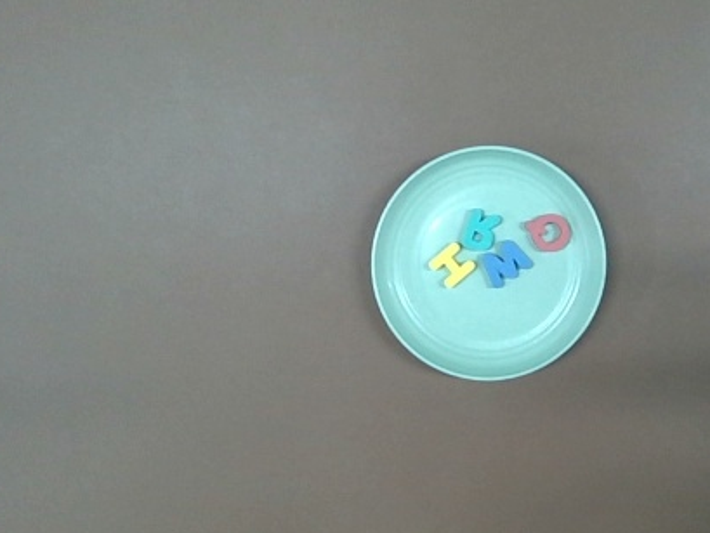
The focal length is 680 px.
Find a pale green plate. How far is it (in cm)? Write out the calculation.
Location: (415, 311)
Edges: (370, 263), (606, 263)
Size in pixels = 606 - 370 = 236 px
Actual size ≈ 20.0 cm
Depth = focal length * actual size / size in pixels = 680 * 20.0 / 236 = 57.6 cm
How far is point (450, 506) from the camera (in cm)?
63.8
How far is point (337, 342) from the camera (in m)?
0.610
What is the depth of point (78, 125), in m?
0.577
